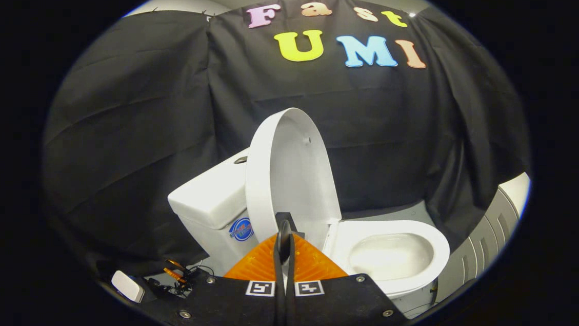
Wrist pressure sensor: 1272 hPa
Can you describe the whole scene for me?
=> A white toilet stands in front of a black cloth backdrop, with its lid raised. Colourful letters are fixed to the cloth above it, and some cables lie on the floor to the left. A gripper with orange fingers reaches in from the bottom of the view.
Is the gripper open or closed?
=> It looks closed.
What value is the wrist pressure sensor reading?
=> 1272 hPa
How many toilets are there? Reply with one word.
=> One
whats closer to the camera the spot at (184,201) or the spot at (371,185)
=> The spot at (184,201).
